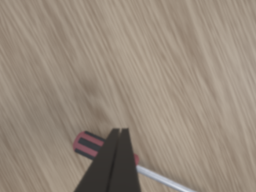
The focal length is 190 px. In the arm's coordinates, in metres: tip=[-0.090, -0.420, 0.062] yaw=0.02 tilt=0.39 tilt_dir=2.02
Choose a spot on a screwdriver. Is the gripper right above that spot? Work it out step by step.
Screwdriver: pixel (93, 144)
Spot straight below the gripper: (150, 92)
Error right in the image ≈ -0.056 m
Error up in the image ≈ -0.049 m
Image right, in the arm's axes = (cos(yaw), sin(yaw)) = (cos(0.02), sin(0.02)) = (1.000, 0.020)
Image up, in the arm's axes = (-sin(yaw), cos(yaw)) = (-0.020, 1.000)
Move = error right · image right + error up · image up = -0.056 · (1.000, 0.020) + (-0.049) · (-0.020, 1.000) = (-0.055, -0.050) m
Goal = tip + move = (-0.090, -0.420) + (-0.055, -0.050) = (-0.145, -0.470) m
Distance to move = √((-0.055)² + (-0.050)²) = 0.074 m
Lined up (within 0.02 m)? 0.074 ≥ 0.02, so no
